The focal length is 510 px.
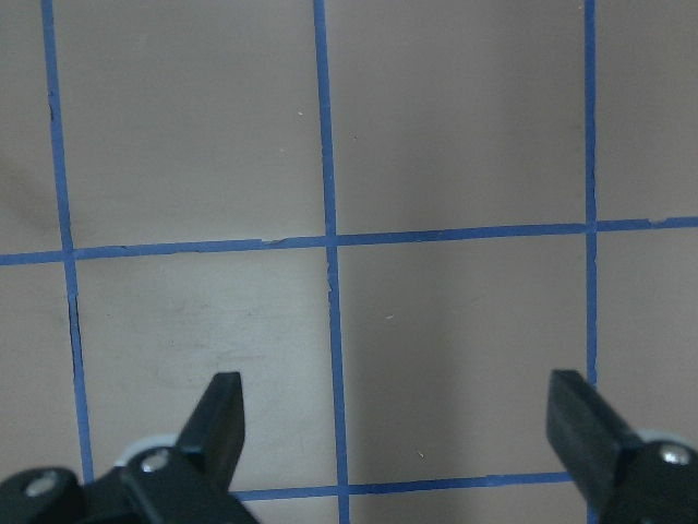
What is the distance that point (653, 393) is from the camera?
48.3cm

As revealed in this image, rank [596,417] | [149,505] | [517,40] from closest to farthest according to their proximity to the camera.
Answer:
[149,505] < [596,417] < [517,40]

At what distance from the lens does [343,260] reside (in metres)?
0.469

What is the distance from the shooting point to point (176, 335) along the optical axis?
0.472m

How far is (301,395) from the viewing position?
479mm

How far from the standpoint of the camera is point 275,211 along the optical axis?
0.464 meters

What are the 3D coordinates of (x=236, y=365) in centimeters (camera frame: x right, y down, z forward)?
(-11.3, 9.8, 47.5)

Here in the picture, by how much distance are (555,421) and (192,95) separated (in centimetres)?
42.1

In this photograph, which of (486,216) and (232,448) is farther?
(486,216)

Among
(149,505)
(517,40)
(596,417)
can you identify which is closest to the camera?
(149,505)

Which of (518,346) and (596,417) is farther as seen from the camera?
(518,346)

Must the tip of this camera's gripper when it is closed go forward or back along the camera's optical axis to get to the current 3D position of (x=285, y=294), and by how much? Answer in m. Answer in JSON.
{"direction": "forward", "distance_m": 0.311}

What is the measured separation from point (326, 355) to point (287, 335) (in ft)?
0.134

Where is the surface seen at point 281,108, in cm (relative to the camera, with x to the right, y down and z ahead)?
(-6.8, -13.6, 45.7)

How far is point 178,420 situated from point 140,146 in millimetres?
255

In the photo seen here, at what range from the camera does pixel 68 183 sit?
459 millimetres

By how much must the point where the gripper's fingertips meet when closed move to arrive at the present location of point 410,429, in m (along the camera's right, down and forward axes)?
(0.038, 0.122, 0.324)

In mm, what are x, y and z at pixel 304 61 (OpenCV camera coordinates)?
(-47, -177, 454)

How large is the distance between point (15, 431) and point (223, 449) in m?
0.470

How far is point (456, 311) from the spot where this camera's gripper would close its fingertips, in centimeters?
32.5

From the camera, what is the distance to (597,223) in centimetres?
46.9

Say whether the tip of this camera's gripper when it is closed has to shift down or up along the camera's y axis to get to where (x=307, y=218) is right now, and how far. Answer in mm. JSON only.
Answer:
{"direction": "up", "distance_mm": 76}

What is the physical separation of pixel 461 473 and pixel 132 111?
452mm

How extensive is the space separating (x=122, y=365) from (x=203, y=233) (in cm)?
14.5

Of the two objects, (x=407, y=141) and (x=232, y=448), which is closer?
(x=232, y=448)

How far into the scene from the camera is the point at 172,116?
17.95 inches

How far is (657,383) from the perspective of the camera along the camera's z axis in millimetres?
483
